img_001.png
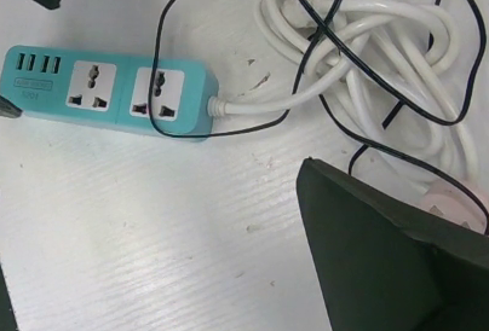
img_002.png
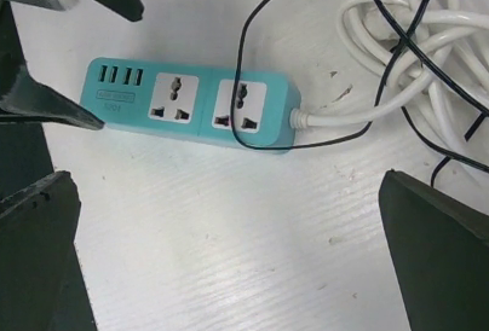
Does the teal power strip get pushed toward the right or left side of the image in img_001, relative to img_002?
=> left
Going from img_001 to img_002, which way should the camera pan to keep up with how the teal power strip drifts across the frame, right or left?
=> right
